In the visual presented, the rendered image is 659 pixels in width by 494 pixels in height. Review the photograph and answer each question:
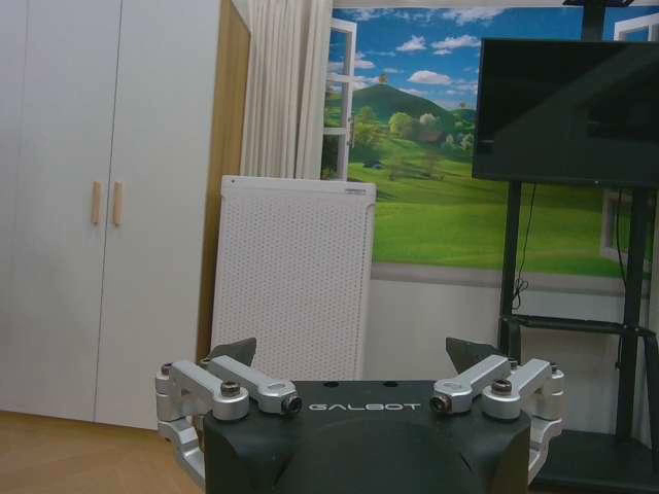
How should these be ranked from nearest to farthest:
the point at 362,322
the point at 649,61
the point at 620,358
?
the point at 362,322 < the point at 649,61 < the point at 620,358

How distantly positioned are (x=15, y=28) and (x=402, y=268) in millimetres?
1850

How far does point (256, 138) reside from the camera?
1833 mm

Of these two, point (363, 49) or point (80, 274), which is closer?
point (80, 274)

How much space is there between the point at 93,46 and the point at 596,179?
200.7 centimetres

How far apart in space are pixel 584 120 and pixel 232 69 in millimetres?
1417

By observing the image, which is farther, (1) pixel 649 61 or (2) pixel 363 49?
(2) pixel 363 49

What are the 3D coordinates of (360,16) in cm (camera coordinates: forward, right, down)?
(191.9, 15.4, -112.8)

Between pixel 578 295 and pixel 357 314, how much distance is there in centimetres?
110.0

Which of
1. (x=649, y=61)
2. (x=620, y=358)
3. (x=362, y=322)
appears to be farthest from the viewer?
(x=620, y=358)

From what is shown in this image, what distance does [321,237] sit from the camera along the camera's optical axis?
1416 millimetres

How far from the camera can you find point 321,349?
142.0 centimetres

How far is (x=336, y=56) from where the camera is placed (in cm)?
193.3

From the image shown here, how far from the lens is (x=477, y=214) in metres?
1.861

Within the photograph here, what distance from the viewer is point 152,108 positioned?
4.974ft

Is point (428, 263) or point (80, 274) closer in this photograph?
point (80, 274)

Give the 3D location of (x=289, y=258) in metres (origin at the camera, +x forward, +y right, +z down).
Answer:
(1.429, -0.136, 0.019)

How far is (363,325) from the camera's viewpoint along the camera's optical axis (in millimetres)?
1414

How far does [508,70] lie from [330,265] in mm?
1057

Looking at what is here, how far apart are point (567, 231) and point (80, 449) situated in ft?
7.154

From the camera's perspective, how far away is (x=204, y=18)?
1491 millimetres

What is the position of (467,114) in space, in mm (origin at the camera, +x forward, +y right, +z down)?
(1859, 642, -639)

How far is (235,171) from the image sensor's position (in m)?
1.768
